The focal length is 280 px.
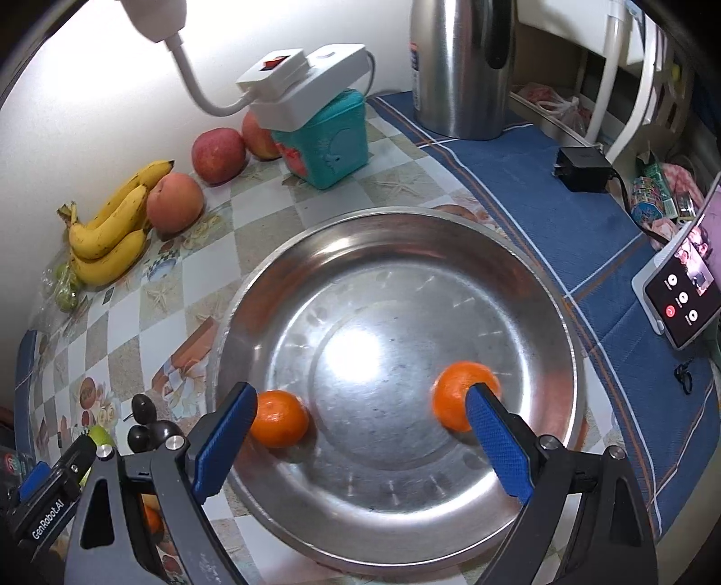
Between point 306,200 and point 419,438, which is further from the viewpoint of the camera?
point 306,200

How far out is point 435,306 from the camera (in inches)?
7.47

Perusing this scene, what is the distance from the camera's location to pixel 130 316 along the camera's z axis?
228 millimetres

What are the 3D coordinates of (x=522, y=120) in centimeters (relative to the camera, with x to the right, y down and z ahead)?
(24.8, -28.7, 28.9)

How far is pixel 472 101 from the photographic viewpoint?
0.23 meters

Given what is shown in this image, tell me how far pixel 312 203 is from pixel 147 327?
0.21m

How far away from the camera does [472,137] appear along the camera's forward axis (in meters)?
0.27

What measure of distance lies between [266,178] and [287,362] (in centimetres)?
22.0

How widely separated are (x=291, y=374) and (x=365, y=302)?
73 millimetres

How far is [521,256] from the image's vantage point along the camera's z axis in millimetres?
160

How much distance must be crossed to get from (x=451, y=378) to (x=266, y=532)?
164 millimetres

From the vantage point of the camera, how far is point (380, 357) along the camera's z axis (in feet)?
0.59

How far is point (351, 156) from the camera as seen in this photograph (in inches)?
9.53

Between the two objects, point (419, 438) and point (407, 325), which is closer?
point (419, 438)

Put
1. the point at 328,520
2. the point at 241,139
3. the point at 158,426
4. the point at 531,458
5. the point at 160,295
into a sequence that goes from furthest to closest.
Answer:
the point at 241,139
the point at 160,295
the point at 158,426
the point at 328,520
the point at 531,458

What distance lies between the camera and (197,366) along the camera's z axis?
19.6 cm

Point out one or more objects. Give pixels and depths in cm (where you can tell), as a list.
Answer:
- steel kettle [460, 67]
- phone [680, 297]
- steel bowl [397, 225]: 19.2 cm

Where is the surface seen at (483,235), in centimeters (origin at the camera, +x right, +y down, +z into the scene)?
(8.5, -5.1, 17.1)
